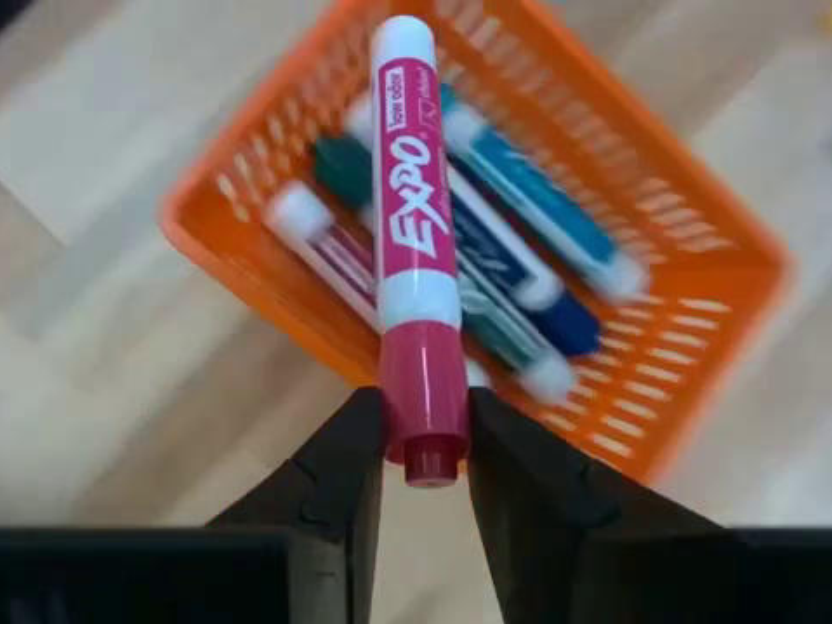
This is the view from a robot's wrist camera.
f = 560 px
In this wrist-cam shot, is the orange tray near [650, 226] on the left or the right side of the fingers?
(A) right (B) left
(A)

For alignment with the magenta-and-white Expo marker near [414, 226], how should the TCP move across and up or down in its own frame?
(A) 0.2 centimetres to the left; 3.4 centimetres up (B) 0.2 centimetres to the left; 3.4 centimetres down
(A)

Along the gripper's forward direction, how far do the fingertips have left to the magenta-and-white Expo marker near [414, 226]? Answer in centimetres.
1.8 centimetres

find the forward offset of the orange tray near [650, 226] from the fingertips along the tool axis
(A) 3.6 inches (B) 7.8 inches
(A)

